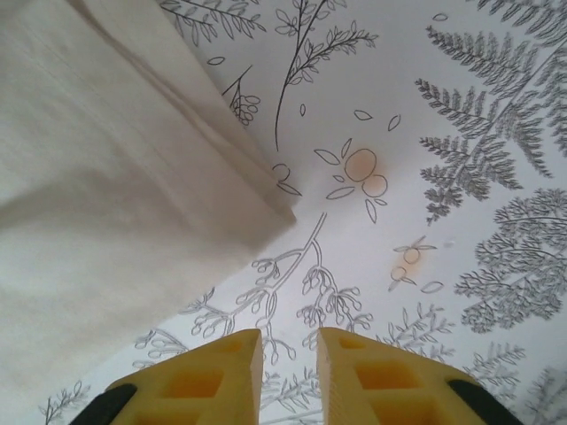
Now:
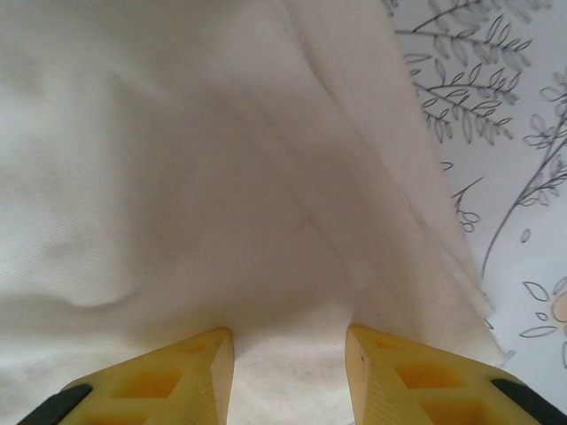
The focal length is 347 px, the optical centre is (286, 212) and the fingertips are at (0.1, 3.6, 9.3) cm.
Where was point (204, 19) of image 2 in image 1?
out of view
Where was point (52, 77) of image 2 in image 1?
out of view
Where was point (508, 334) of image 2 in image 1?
[317, 198]
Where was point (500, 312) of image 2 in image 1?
[304, 178]
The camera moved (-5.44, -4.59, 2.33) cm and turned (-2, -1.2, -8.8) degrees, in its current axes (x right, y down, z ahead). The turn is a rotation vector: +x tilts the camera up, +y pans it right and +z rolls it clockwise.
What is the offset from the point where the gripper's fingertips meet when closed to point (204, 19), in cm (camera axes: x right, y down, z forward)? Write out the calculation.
Match in image 1: out of view, so can't triangulate
Depth by eye: about 8.0 cm
Right of the camera = (x - centre x) * depth / focal length = (204 - 286) * 8.0 / 347 = -1.9 cm
Down from the camera = (y - centre y) * depth / focal length = (19 - 212) * 8.0 / 347 = -4.4 cm
From the fingertips = (right, down, depth) - fingertips = (-1.9, -4.4, 8.0) - (0.1, 3.6, 9.3) = (-2.0, -8.0, -1.3) cm
Is that point where the fingertips would close? no
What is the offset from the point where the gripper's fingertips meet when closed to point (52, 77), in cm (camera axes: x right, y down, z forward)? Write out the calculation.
Match in image 1: out of view, so can't triangulate
Depth by eye: about 8.2 cm
Right of the camera = (x - centre x) * depth / focal length = (52 - 286) * 8.2 / 347 = -5.5 cm
Down from the camera = (y - centre y) * depth / focal length = (77 - 212) * 8.2 / 347 = -3.2 cm
From the fingertips = (right, down, depth) - fingertips = (-5.5, -3.2, 8.2) - (0.1, 3.6, 9.3) = (-5.6, -6.8, -1.1) cm
Is that point where the fingertips would close? no
